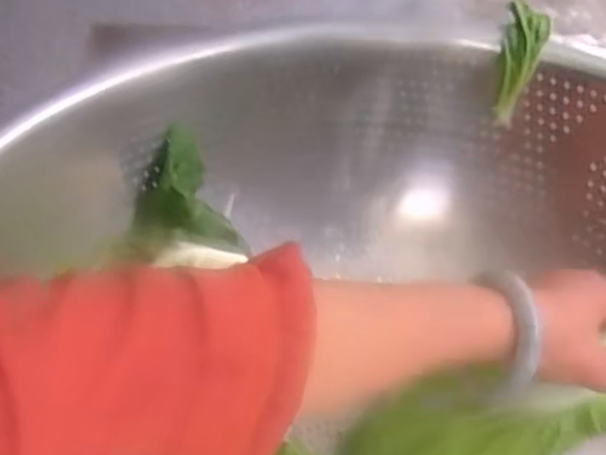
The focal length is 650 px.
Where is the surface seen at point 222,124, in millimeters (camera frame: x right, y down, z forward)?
(-65, -78, 508)

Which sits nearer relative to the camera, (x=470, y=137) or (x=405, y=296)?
(x=405, y=296)

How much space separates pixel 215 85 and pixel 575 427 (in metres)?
0.34

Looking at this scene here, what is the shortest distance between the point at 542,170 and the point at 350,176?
14.8 centimetres

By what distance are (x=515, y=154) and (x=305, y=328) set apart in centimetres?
33.1

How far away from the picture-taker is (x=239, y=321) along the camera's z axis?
0.887 feet

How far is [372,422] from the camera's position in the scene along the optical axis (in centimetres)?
44.5

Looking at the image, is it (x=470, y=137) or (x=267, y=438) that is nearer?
(x=267, y=438)

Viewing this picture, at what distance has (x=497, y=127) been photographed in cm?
54.7

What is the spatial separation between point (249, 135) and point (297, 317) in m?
0.27

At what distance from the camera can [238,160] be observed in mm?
529

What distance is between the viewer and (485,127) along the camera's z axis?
1.802 ft

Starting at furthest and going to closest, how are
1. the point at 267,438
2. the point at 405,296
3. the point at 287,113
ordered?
the point at 287,113, the point at 405,296, the point at 267,438

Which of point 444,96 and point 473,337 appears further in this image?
point 444,96

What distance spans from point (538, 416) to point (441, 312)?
0.15m

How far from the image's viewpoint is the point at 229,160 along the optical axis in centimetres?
52.5

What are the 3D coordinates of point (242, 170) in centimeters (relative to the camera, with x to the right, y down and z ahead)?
(-5.2, -4.5, 53.3)

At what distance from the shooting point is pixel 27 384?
0.20 m

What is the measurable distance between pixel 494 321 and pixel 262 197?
24.8 cm

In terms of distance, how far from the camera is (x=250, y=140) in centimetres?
52.5

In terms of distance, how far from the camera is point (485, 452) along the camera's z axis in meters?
0.44

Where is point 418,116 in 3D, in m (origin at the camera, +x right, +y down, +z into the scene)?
(0.087, -0.085, 0.548)

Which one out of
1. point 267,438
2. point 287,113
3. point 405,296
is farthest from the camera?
point 287,113
